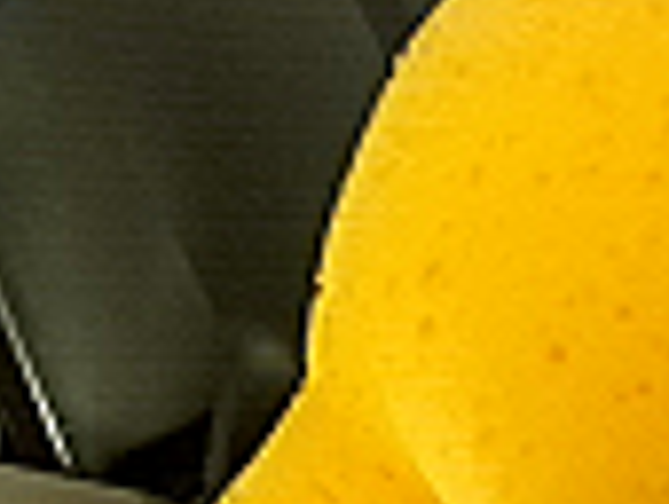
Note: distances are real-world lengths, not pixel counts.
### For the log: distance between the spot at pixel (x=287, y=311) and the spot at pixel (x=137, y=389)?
14.1 cm

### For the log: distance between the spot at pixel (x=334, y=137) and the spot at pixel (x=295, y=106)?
1.7 cm

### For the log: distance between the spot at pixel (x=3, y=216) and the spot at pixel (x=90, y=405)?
11.3 cm

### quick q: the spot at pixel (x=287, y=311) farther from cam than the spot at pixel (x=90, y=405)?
No

